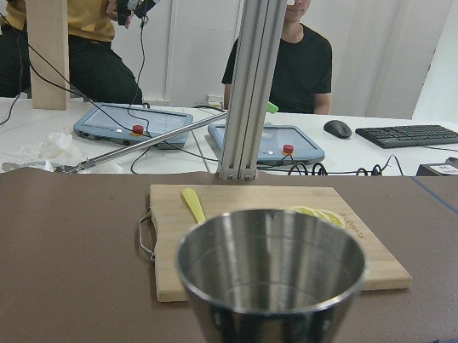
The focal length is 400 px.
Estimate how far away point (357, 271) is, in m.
0.123
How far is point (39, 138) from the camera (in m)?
1.005
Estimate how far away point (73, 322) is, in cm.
40.1
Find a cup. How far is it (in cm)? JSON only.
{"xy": [271, 278], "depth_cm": 15.6}
